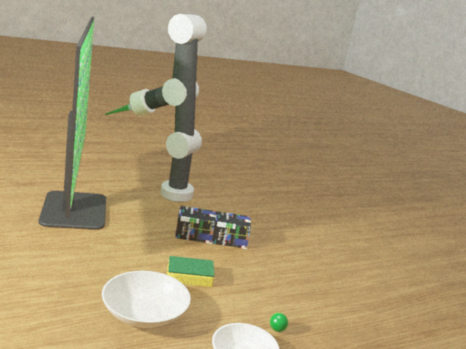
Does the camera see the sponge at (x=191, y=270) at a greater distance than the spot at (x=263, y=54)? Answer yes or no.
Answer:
No.
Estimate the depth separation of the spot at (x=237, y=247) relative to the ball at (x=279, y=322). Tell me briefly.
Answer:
34cm.
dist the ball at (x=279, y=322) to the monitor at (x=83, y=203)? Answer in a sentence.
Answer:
It comes to 70cm.
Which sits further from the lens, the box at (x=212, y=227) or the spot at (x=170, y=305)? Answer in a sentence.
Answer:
The box at (x=212, y=227) is more distant.
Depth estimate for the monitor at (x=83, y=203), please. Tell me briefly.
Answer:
Roughly 148cm from the viewpoint.
